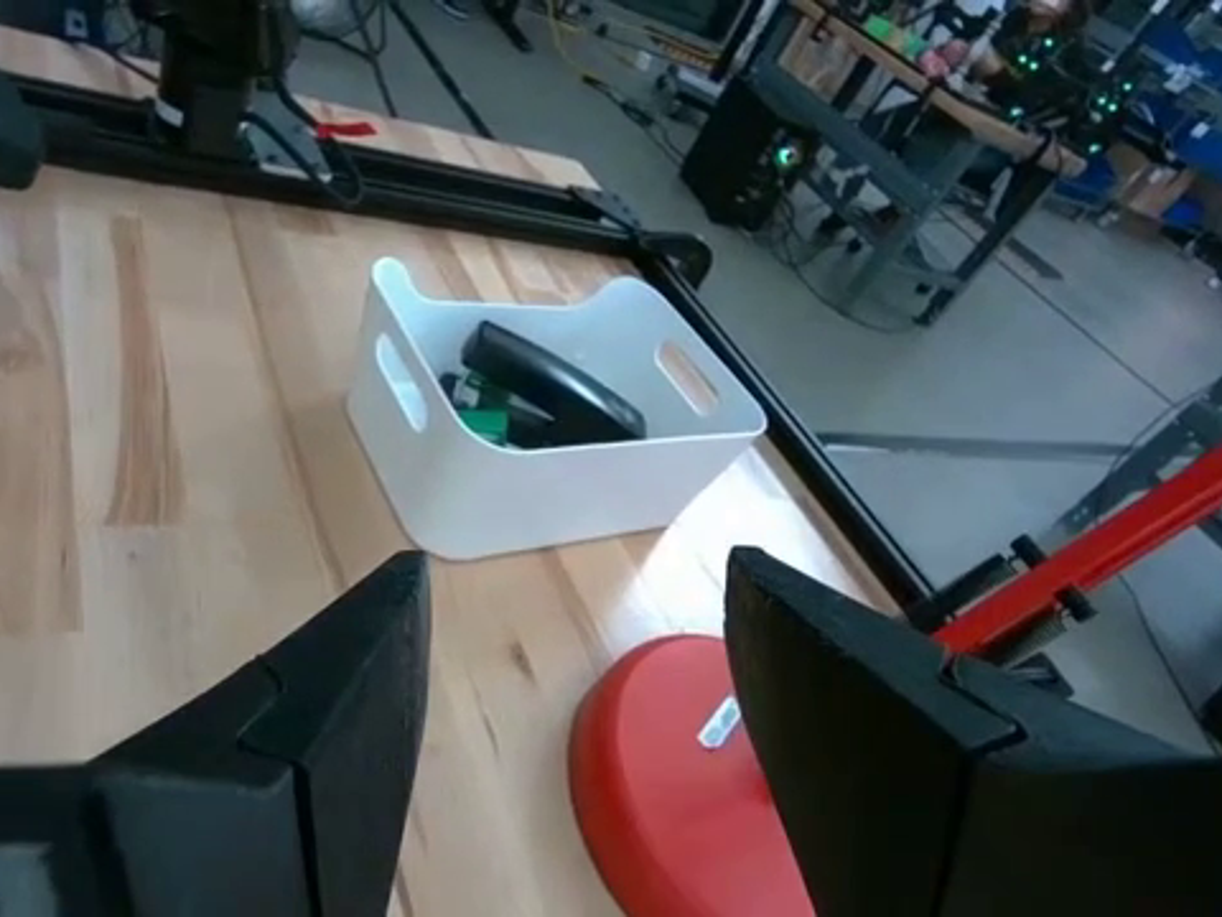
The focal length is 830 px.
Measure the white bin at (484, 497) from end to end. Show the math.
True size ≈ 20.8 cm
Endpoints: (349, 402), (755, 436)
Size in pixels = √((755 − 349)² + (436 − 402)²) = 407 px
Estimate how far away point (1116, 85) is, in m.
3.131
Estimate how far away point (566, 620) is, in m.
0.397
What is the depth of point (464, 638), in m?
0.366
